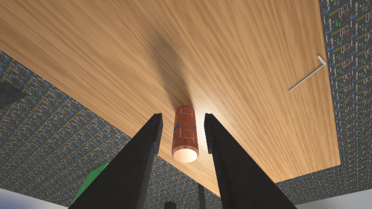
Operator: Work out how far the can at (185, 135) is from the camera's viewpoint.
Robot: Roughly 25.5 centimetres
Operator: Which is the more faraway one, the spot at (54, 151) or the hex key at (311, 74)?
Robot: The spot at (54, 151)
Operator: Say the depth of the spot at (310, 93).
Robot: Roughly 32.7 centimetres
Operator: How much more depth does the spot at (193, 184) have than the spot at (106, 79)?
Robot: Roughly 223.6 centimetres
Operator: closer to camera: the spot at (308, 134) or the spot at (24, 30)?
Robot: The spot at (24, 30)
